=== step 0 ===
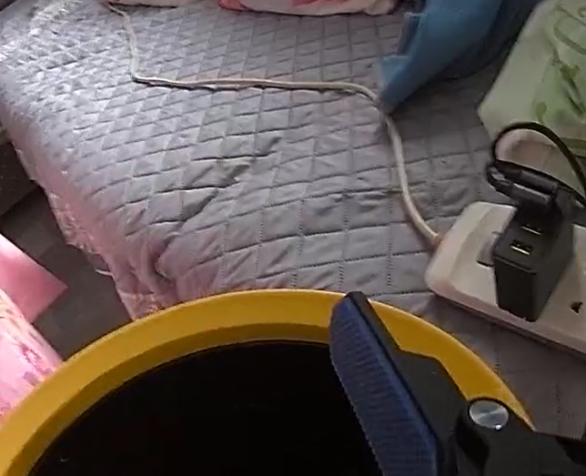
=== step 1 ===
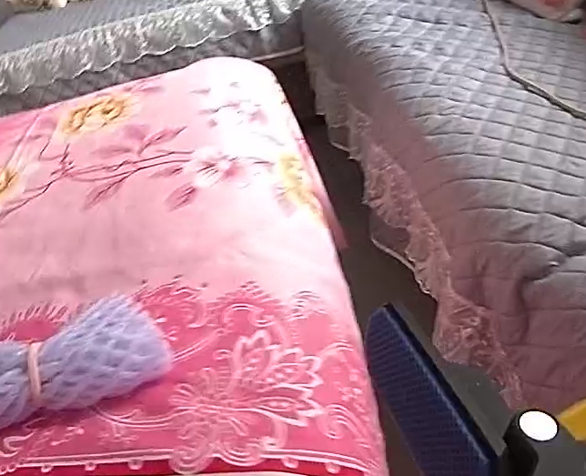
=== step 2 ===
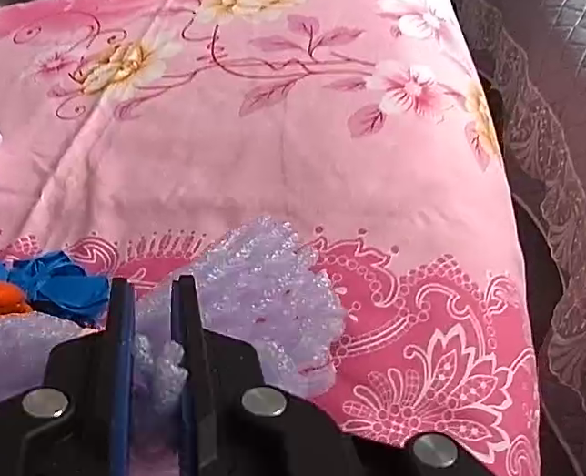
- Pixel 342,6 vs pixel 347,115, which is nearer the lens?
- pixel 347,115
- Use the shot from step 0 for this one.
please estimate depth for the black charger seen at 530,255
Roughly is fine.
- 284 mm
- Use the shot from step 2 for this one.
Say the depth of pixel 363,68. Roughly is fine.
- 373 mm
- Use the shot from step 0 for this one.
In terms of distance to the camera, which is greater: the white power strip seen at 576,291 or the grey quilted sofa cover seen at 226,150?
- the grey quilted sofa cover
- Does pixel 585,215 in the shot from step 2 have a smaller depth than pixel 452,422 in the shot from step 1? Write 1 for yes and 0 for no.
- 0
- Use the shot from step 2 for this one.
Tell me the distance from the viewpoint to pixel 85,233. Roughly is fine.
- 304 mm
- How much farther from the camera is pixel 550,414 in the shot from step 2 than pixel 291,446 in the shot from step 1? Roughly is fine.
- 324 mm
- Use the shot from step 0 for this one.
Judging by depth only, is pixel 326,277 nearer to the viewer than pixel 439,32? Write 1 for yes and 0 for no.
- 1
